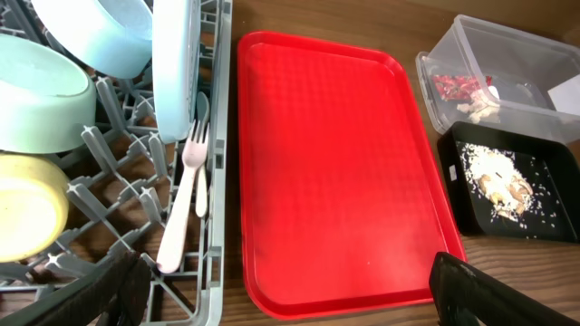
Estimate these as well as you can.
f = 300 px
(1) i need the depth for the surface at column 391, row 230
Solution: roughly 39.3 cm
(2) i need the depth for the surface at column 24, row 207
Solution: roughly 19.5 cm
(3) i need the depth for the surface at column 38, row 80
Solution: roughly 24.0 cm
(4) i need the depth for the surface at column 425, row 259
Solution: roughly 38.8 cm
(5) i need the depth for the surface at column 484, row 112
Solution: roughly 44.8 cm
